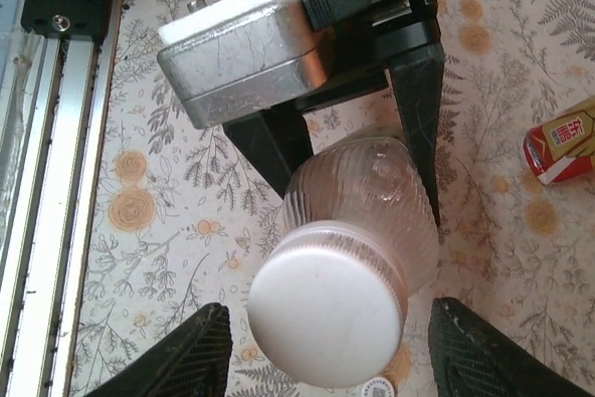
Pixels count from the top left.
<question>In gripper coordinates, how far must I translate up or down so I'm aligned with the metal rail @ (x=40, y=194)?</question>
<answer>The gripper's vertical error to the metal rail @ (x=40, y=194), expressed in its own frame, is 8.5 cm down.</answer>
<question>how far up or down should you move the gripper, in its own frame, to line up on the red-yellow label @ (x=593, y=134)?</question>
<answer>The TCP, moving up or down in gripper coordinates to center on the red-yellow label @ (x=593, y=134), needs to go 3.8 cm down.</answer>
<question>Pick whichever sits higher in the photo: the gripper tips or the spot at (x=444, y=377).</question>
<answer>The gripper tips are higher in the photo.</answer>
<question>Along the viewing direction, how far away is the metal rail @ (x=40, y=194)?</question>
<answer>Its depth is about 33.7 cm.</answer>
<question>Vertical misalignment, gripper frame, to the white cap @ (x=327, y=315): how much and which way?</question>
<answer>A correction of 0.2 cm up.</answer>
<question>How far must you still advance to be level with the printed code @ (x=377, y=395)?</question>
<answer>About 14.3 cm, forward only.</answer>
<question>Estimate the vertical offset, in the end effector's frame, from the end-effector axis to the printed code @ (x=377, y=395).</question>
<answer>Offset is 23.4 cm down.</answer>
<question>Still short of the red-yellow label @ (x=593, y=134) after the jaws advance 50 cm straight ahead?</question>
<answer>Nope.</answer>
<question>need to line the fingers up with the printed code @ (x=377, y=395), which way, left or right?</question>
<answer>Right, I think.</answer>
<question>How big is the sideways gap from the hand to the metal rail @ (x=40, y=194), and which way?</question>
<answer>Roughly 24.8 cm to the left for the metal rail @ (x=40, y=194).</answer>
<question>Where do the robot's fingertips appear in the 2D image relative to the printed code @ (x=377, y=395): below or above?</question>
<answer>The robot's fingertips appear above the printed code @ (x=377, y=395) in the 2D image.</answer>
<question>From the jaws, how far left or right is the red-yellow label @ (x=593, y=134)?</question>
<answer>Something like 23.0 cm to the right.</answer>
